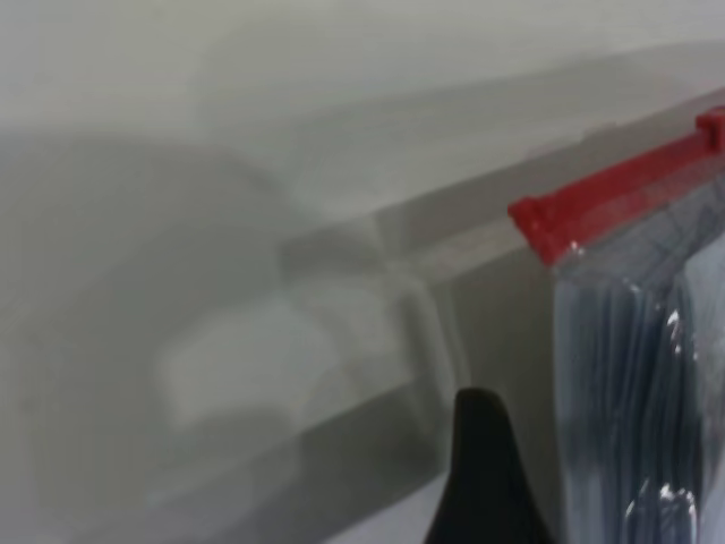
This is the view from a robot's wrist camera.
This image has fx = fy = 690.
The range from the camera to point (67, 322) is 109 mm.
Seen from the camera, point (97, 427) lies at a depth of 111 mm.
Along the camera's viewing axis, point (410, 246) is 147 mm out.
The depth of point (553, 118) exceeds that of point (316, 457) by 37 mm.
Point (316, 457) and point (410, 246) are 47 mm apart.
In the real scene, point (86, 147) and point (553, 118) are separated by 109 mm, point to point.
